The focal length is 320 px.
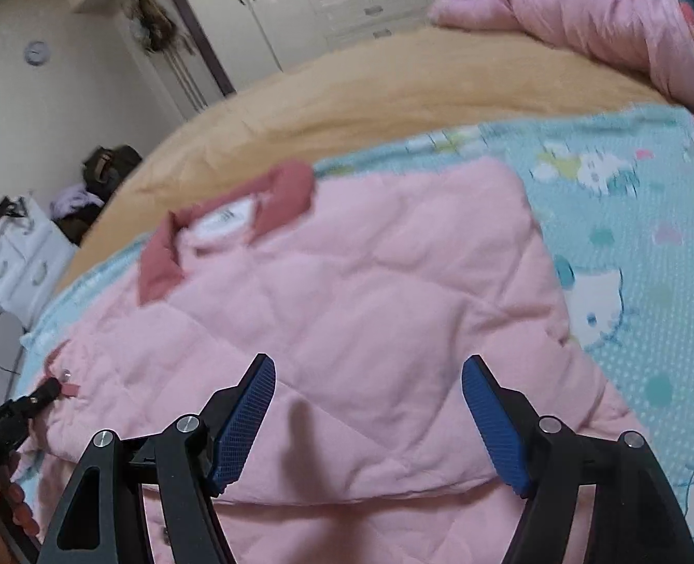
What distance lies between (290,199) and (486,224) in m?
0.18

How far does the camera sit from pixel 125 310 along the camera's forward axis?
0.982 feet

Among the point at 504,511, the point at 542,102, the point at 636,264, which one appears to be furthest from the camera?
the point at 542,102

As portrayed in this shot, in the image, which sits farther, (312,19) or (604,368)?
(312,19)

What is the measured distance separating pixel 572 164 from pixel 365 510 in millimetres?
324

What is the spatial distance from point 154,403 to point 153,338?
54 mm

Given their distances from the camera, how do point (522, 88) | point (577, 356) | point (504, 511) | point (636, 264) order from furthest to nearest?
point (522, 88), point (636, 264), point (577, 356), point (504, 511)

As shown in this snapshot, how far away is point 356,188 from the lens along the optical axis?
265 millimetres

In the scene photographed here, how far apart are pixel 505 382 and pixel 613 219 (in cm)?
18.5

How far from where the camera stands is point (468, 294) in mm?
139

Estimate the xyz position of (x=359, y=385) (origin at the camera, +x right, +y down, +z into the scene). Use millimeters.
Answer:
(5, 43, 125)

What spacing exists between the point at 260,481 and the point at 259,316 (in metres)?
0.09

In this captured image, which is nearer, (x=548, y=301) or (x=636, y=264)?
(x=548, y=301)

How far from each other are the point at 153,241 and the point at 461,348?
0.35 m

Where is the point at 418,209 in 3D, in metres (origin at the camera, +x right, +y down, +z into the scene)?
(0.042, -0.043, 0.181)

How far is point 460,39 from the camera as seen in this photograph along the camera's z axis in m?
0.75

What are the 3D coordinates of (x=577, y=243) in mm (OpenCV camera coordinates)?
(166, -28, 185)

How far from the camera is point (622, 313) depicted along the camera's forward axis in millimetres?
142

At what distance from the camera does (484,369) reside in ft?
0.32

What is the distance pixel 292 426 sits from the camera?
126 millimetres

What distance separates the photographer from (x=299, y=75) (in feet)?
3.28

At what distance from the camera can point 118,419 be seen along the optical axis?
0.17 m
